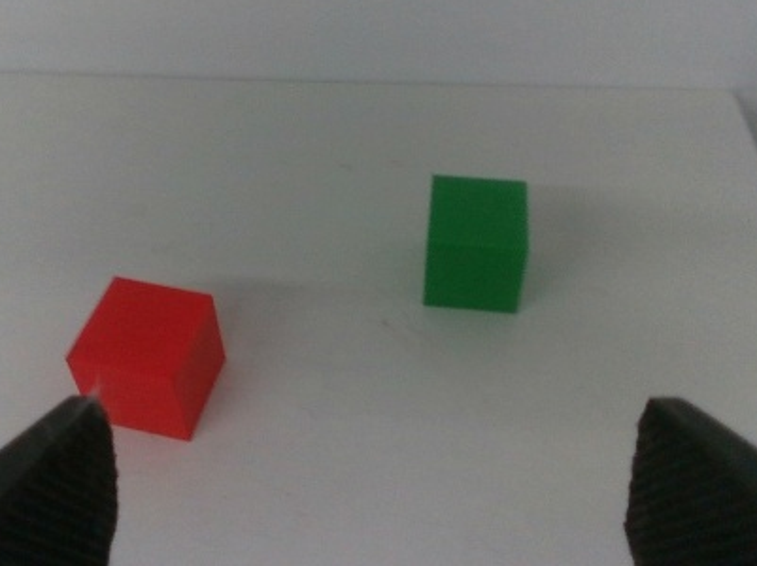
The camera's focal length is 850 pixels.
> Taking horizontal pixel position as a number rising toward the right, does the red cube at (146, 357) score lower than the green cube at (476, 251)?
Yes.
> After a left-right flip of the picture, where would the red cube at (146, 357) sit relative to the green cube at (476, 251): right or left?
Right.
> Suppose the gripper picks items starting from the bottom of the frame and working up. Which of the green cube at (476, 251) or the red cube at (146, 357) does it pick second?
The green cube.
